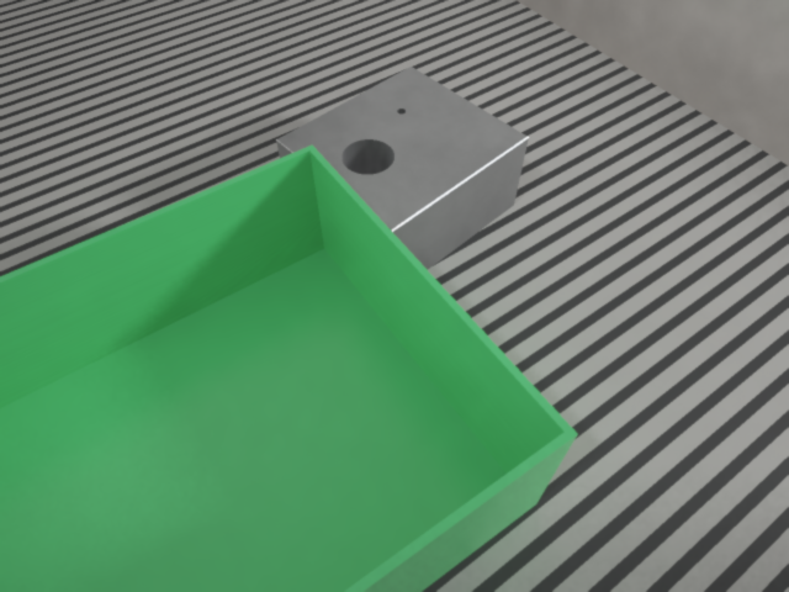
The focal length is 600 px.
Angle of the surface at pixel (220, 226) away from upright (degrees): 0 deg
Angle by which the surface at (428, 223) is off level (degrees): 90 deg
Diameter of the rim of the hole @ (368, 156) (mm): 36mm
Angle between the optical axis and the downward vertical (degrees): 37 deg
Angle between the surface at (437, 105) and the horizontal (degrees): 0 deg
